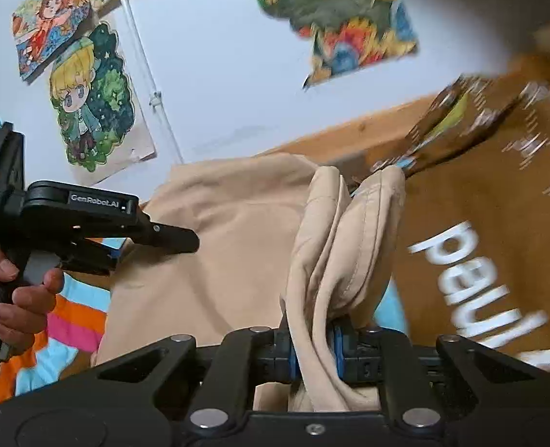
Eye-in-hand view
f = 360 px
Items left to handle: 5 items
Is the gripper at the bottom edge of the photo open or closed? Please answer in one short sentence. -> The gripper appears to be closed on the material it is holding.
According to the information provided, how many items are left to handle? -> 5 items
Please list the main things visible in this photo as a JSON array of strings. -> ["beige cloth", "brown fabric with pale lettering", "multicoloured striped fabric", "black handheld device", "hand", "black gripper", "pale wall", "colourful pictures on the wall"]
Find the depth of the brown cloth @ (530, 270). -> approximately 11.2 in
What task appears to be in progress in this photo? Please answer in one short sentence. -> A piece of beige cloth appears to be being lifted and handled, possibly in order to fold it.
